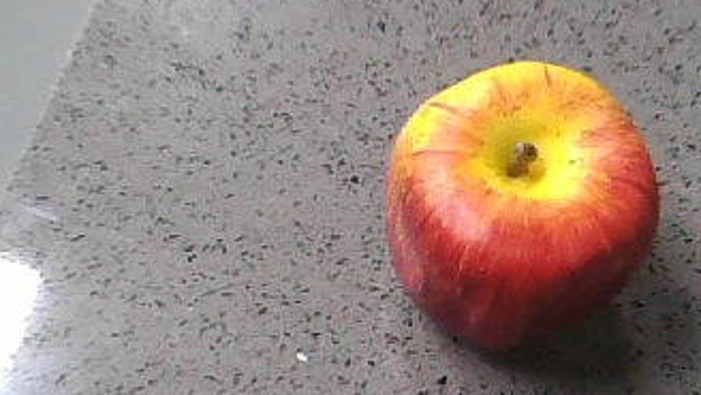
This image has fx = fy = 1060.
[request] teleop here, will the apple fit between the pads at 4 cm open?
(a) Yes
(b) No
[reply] (b)
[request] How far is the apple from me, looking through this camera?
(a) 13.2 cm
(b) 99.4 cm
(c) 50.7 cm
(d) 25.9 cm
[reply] (d)
